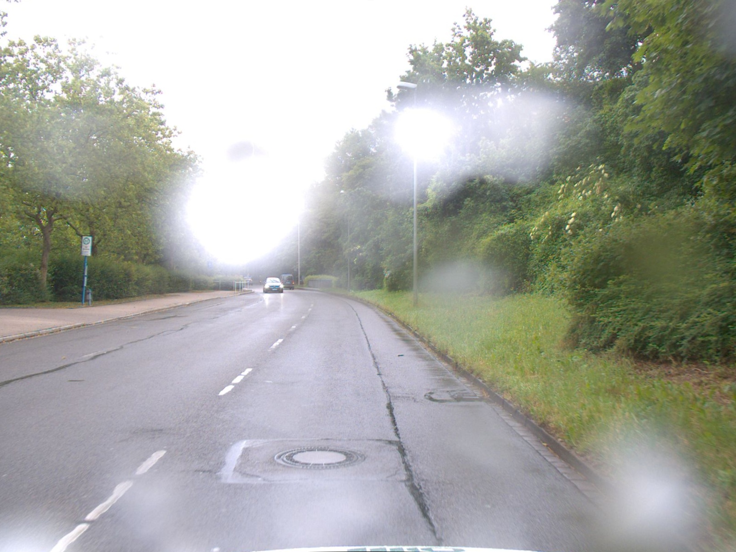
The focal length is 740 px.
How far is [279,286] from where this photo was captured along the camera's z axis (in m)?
73.5

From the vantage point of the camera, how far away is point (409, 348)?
54.1 ft

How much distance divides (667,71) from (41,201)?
37491 mm

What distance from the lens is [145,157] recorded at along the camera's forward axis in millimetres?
37151

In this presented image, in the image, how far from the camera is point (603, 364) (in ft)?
30.2

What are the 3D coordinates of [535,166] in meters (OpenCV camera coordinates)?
(9.40, -5.83, 41.57)

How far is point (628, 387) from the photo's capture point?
8.00 metres

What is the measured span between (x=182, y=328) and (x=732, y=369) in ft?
56.9

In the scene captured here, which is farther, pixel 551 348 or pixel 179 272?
pixel 179 272

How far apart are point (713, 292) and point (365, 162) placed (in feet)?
177

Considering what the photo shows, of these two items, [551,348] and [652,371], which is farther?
[551,348]

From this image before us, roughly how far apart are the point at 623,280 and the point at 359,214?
5187 centimetres

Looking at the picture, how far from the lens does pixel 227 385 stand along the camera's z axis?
10.5 metres

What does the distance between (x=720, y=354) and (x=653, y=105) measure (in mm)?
3210

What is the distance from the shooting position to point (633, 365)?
917 centimetres

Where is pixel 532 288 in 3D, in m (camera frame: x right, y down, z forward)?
(6.05, 0.42, 27.31)

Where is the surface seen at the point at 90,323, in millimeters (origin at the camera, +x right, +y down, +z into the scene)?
(-10166, 1641, 27229)

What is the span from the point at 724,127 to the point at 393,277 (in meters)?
44.6

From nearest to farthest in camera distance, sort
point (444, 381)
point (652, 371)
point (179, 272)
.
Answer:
1. point (652, 371)
2. point (444, 381)
3. point (179, 272)

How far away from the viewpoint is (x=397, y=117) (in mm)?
56270

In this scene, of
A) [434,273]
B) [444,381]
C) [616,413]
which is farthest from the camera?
[434,273]

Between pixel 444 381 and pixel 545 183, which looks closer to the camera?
pixel 444 381

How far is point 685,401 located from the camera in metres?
7.15
